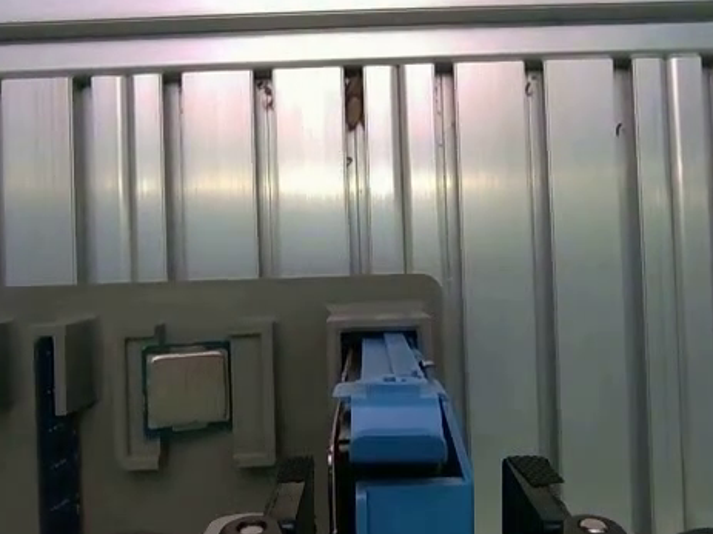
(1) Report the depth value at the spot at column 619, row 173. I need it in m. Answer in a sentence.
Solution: The spot at column 619, row 173 lies at roughly 0.269 m from the camera.
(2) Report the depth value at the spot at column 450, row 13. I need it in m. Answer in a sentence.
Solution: The spot at column 450, row 13 lies at roughly 0.266 m from the camera.
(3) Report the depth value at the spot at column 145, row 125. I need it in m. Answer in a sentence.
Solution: The spot at column 145, row 125 lies at roughly 0.269 m from the camera.
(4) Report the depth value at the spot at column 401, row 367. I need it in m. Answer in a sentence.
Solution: The spot at column 401, row 367 lies at roughly 0.155 m from the camera.
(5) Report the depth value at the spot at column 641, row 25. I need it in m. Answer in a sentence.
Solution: The spot at column 641, row 25 lies at roughly 0.265 m from the camera.
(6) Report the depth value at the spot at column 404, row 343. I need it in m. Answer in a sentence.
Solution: The spot at column 404, row 343 lies at roughly 0.196 m from the camera.
